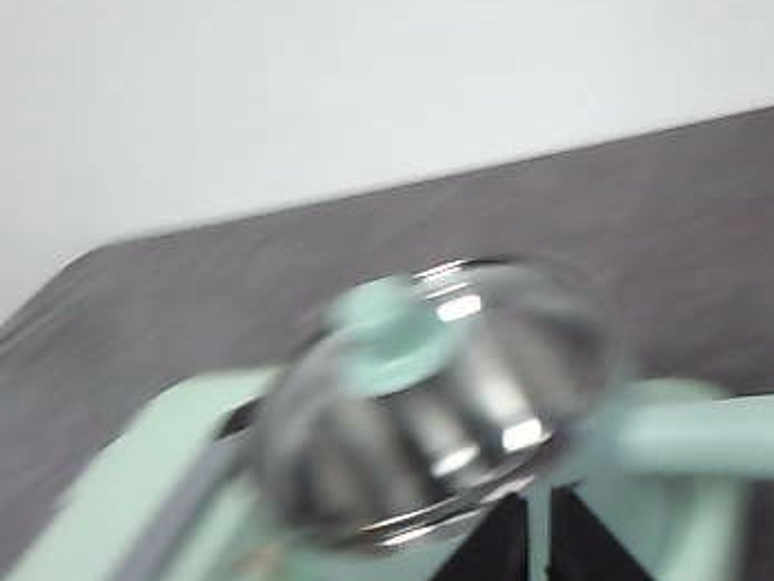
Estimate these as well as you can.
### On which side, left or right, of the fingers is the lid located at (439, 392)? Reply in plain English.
Relative to the end effector, the lid located at (439, 392) falls on the left.

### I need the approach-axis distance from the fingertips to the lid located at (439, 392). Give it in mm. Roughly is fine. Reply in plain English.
The fingertips would come level with the lid located at (439, 392) after a forward move of 231mm.

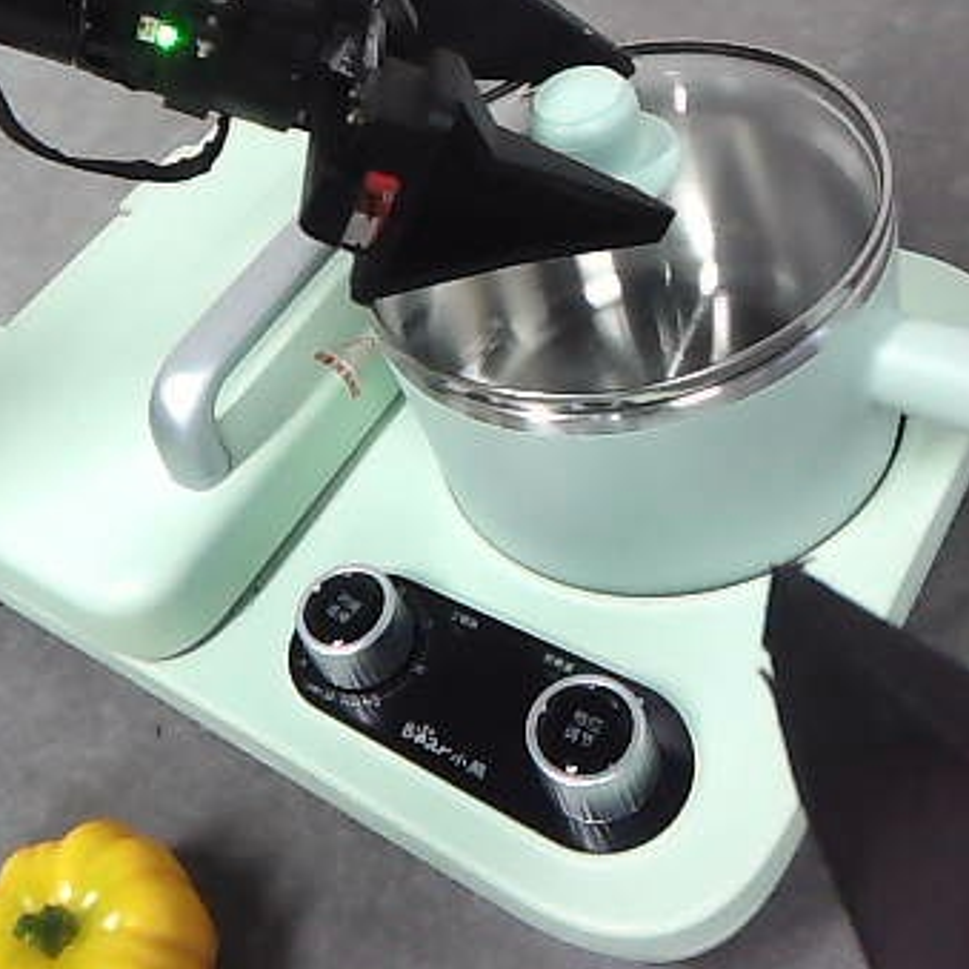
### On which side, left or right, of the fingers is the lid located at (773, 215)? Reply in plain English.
Relative to the end effector, the lid located at (773, 215) falls on the right.

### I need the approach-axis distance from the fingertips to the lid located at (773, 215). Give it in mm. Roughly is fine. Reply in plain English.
The fingertips would come level with the lid located at (773, 215) after a forward move of 279mm.

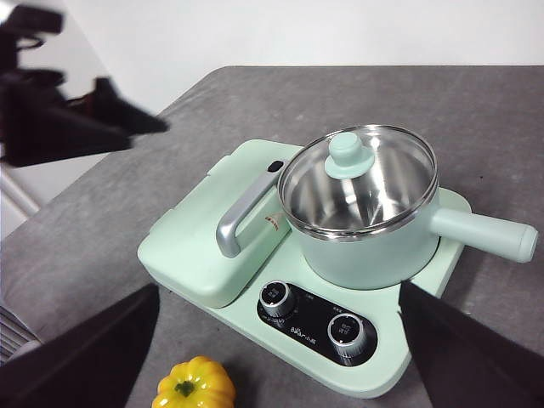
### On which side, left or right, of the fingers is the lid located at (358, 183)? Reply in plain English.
Relative to the end effector, the lid located at (358, 183) falls on the right.

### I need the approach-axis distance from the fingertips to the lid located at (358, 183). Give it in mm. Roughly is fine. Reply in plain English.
The fingertips would come level with the lid located at (358, 183) after a forward move of 240mm.

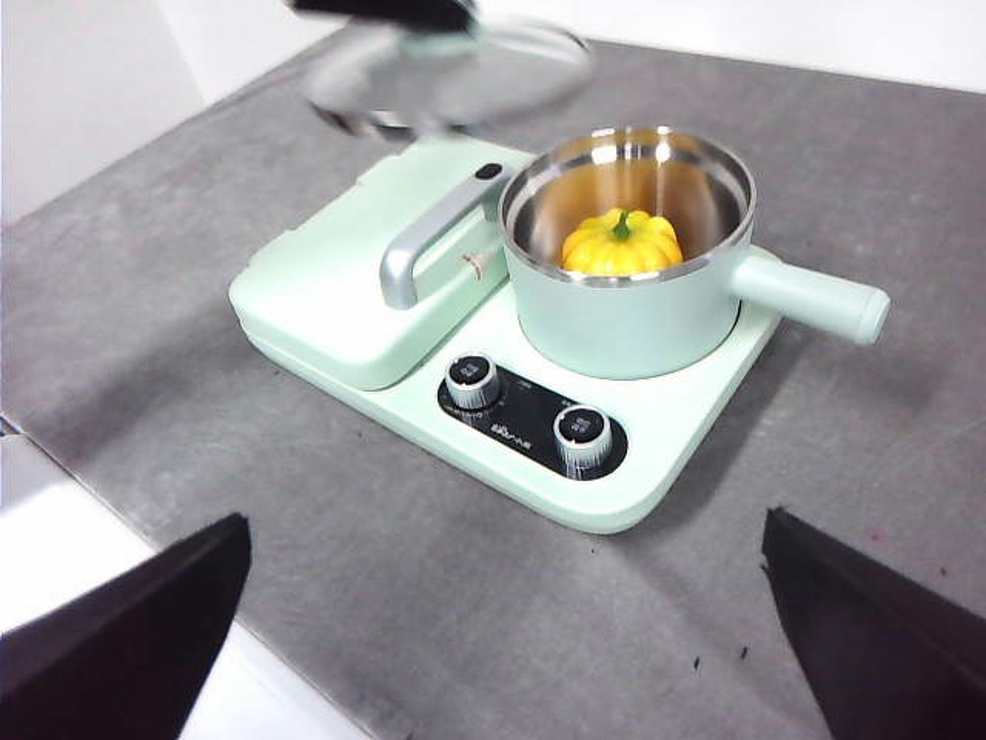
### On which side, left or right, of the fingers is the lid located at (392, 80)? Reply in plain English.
Relative to the end effector, the lid located at (392, 80) falls on the left.

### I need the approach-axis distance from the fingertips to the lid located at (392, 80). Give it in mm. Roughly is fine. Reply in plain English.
The fingertips would come level with the lid located at (392, 80) after a forward move of 356mm.

